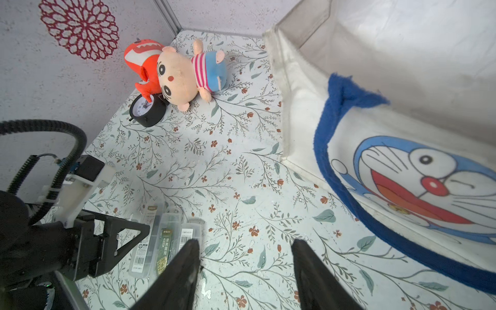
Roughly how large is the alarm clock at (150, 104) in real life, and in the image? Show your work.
Real size ≈ 8.9 cm
Edges: (139, 123), (157, 94)
Size in pixels = sqrt((157 - 139)^2 + (123 - 94)^2) = 34 px
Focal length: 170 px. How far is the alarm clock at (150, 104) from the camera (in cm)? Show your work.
Distance = focal length * real size / size in pixels = 170 * 8.9 / 34 = 44.5 cm
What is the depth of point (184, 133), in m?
0.45
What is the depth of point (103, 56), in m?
0.56
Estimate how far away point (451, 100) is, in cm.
19.0
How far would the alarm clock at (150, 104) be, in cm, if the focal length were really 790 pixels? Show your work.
Distance = focal length * real size / size in pixels = 790 * 8.9 / 34 = 206.8 cm
